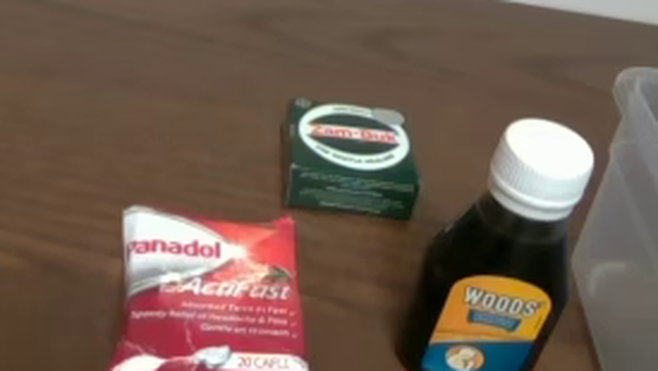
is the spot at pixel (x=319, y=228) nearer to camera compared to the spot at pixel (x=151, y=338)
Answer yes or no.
no

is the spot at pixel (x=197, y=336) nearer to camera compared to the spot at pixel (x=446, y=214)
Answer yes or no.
yes

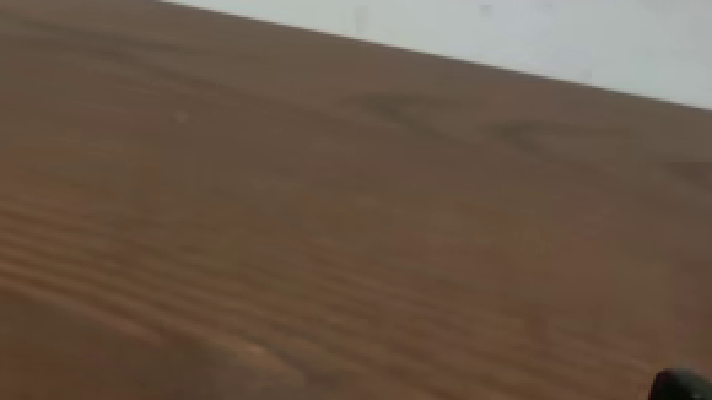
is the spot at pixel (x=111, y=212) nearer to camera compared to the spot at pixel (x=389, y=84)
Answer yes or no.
yes

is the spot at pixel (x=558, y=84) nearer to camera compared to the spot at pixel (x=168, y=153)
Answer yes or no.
no

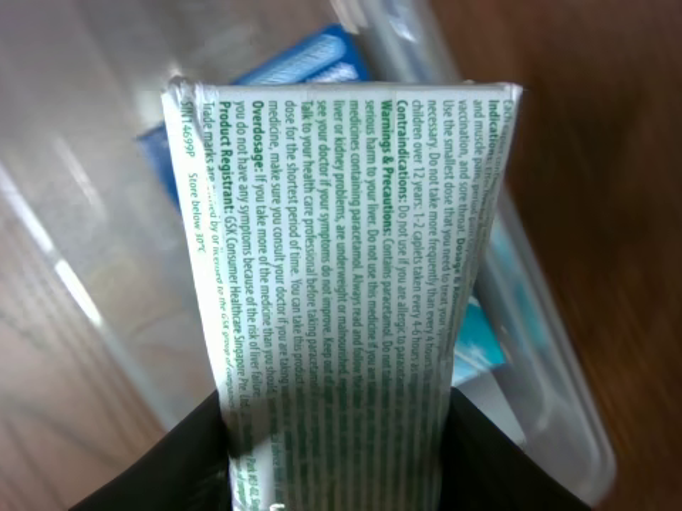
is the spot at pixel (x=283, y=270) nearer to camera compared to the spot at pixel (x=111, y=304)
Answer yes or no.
yes

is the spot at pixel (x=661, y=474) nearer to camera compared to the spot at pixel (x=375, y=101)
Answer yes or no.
no

